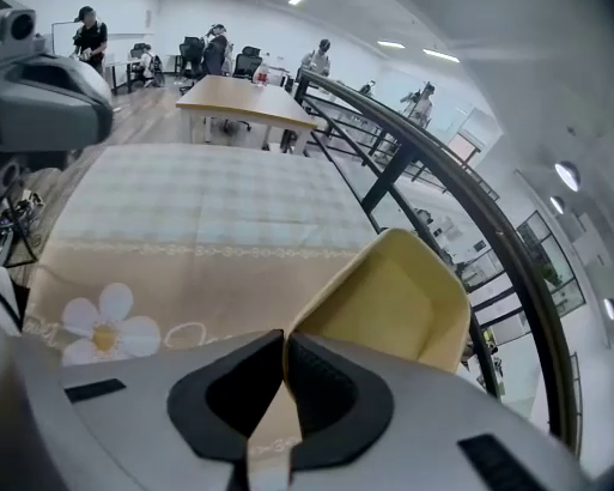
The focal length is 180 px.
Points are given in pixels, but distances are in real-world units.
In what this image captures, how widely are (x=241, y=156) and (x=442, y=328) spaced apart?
23.83 inches

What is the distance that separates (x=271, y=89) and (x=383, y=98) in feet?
14.263

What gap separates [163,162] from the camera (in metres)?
0.374

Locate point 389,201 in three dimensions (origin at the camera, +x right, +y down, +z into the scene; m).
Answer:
(1.634, -0.850, 3.382)

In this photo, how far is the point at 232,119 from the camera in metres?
0.829

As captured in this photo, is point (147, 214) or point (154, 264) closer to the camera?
point (154, 264)

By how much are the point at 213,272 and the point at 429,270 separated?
30.4 cm

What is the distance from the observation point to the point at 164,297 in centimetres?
22.7

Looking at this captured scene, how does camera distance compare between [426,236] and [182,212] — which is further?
[426,236]

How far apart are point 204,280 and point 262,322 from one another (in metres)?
0.119

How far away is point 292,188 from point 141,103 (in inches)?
161.84

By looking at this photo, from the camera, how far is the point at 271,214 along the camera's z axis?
405 millimetres

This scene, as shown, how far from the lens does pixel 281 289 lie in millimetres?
314

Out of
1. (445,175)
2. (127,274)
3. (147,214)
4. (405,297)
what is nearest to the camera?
(405,297)

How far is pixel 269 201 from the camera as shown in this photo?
1.407ft

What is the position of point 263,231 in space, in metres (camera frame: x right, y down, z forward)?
(-0.090, -0.029, 0.370)

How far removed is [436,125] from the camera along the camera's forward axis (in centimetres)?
368.8

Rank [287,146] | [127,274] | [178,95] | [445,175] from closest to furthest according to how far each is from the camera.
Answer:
1. [127,274]
2. [445,175]
3. [287,146]
4. [178,95]

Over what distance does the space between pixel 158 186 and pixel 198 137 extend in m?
2.163

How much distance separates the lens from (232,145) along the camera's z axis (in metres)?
1.921

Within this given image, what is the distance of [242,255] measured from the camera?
0.321 m

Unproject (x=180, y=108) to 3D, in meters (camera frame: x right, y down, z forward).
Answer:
(-0.645, -0.722, 0.665)

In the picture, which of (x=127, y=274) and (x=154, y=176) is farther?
(x=154, y=176)
